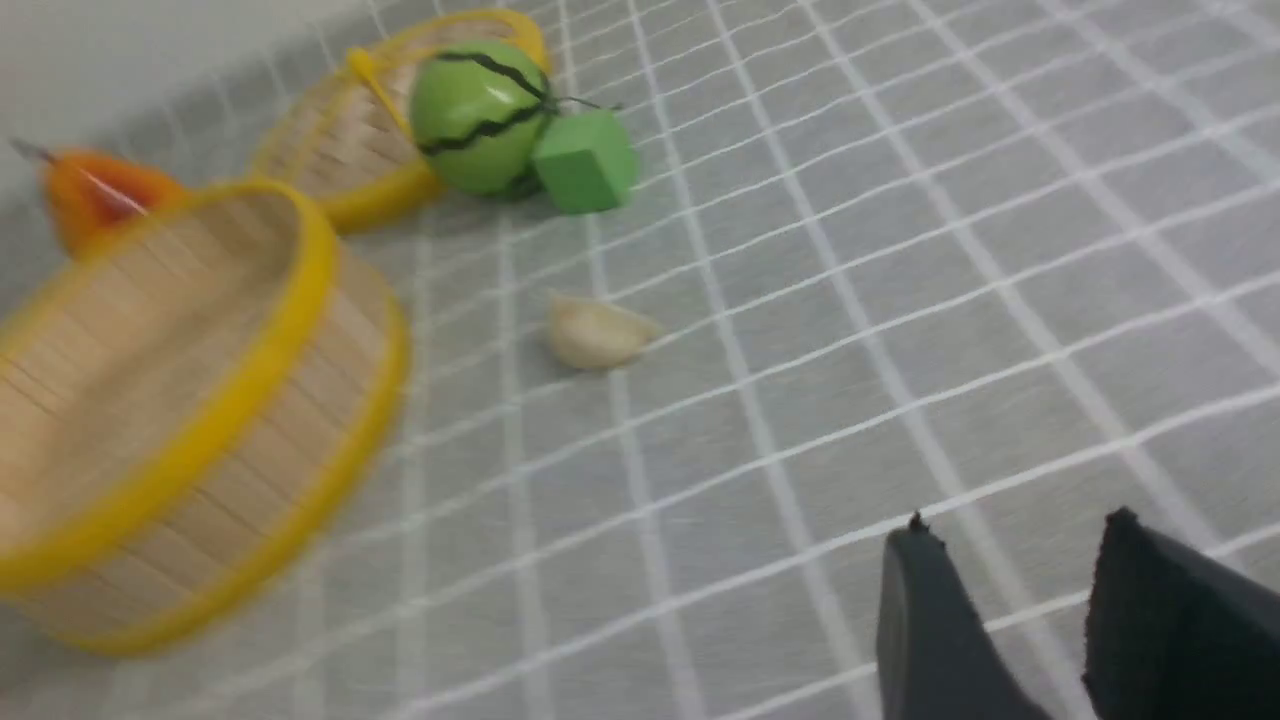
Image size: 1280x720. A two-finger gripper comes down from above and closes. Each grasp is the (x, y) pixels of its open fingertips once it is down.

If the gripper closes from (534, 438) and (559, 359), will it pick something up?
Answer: No

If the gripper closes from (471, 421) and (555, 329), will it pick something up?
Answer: No

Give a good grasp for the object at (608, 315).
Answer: [[563, 410], [624, 290]]

